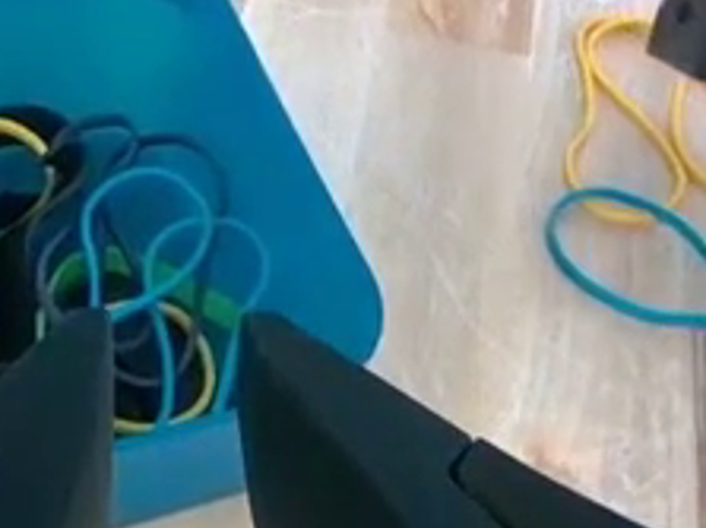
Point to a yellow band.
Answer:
(675, 102)

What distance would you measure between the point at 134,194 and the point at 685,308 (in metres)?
0.144

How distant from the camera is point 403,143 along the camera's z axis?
30.3 cm

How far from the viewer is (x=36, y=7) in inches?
9.45

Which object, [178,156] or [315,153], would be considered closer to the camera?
[178,156]

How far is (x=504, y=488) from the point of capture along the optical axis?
0.236ft

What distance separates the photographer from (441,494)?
7.1cm

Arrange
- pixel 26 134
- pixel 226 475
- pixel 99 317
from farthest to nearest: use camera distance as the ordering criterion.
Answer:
pixel 26 134
pixel 226 475
pixel 99 317

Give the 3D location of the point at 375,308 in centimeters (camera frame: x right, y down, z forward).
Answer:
(0.3, 0.8, 19.4)

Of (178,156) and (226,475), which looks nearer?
(226,475)

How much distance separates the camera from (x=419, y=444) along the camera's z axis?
7.8 centimetres

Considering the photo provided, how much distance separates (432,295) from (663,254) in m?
0.064

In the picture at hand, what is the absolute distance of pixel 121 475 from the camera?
0.190m

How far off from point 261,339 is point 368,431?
0.021m

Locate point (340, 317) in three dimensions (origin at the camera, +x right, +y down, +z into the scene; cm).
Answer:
(-0.3, 1.0, 20.4)

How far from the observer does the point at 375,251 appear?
11.07 inches

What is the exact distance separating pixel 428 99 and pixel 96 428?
24.4cm

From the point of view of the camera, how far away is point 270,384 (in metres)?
0.091
